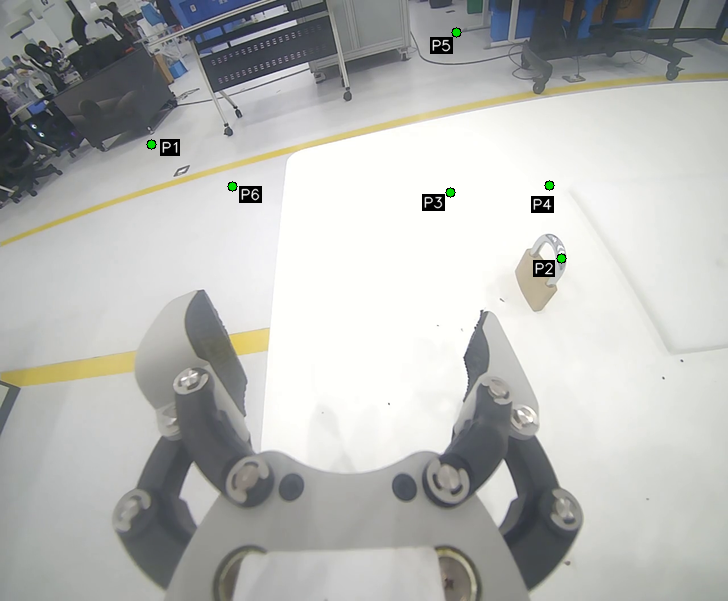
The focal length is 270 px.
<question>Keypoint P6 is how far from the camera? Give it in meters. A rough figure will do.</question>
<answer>1.8m</answer>
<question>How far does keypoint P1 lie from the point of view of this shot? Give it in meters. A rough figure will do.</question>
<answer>2.6m</answer>
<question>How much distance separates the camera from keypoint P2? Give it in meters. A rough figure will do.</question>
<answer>0.2m</answer>
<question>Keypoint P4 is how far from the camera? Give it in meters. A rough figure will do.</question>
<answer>0.3m</answer>
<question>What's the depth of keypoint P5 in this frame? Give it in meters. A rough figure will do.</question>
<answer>2.8m</answer>
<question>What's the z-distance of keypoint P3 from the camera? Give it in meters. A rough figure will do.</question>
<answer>0.3m</answer>
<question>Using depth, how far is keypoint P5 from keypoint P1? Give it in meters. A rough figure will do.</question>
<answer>3.4m</answer>
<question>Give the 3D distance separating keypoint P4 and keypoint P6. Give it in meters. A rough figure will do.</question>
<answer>1.9m</answer>
